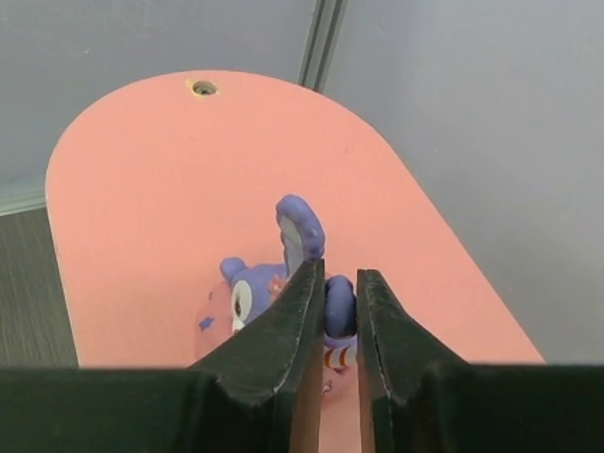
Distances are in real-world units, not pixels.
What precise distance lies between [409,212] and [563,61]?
28.1 cm

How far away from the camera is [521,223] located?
1.789 ft

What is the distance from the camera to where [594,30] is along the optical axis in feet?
1.40

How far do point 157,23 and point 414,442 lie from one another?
67.8cm

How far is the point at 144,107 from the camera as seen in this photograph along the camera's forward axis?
0.966 ft

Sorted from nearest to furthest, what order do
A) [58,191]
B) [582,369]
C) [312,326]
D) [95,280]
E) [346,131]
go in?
[582,369]
[312,326]
[95,280]
[58,191]
[346,131]

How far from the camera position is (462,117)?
585 millimetres

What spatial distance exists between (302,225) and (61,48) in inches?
23.20

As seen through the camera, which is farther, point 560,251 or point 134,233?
point 560,251

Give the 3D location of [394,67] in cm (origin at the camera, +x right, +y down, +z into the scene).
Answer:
(11.3, -19.5, 66.4)

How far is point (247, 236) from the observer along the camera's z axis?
0.25 metres

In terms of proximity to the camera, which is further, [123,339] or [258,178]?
[258,178]

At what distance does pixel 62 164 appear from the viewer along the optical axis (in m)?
0.26

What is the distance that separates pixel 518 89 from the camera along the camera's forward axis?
0.51 meters

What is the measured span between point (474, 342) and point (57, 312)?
49.0cm

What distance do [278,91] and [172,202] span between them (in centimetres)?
11.0

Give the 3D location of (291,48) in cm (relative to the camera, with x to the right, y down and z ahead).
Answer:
(-1.4, -24.7, 76.4)

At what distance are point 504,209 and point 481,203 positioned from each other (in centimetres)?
3.2

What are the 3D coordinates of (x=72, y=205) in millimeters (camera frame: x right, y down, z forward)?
(-97, -9, 243)

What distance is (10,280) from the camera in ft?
2.01

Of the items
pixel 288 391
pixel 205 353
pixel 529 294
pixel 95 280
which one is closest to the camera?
pixel 288 391

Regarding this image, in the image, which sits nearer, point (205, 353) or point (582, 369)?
point (582, 369)

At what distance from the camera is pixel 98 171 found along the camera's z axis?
10.20 inches
